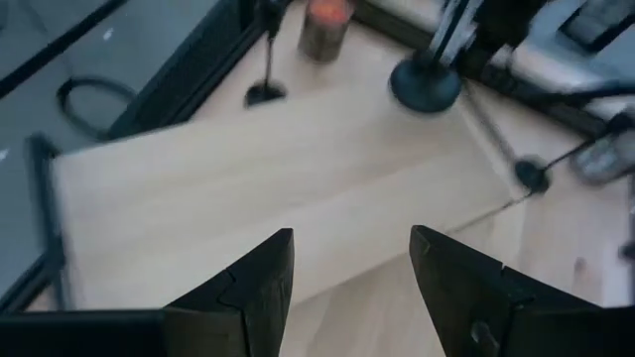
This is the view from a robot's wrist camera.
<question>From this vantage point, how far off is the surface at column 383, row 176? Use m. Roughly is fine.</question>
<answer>0.33 m.</answer>
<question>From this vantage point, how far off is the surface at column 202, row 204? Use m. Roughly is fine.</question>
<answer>0.28 m.</answer>
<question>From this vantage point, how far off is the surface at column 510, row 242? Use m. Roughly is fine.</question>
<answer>0.49 m.</answer>
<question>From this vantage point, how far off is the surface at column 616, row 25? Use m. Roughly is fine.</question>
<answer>0.22 m.</answer>
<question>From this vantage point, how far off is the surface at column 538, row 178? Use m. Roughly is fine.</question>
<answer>0.54 m.</answer>
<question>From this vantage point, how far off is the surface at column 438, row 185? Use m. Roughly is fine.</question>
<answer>0.33 m.</answer>
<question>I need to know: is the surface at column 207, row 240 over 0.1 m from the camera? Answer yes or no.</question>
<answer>Yes.</answer>
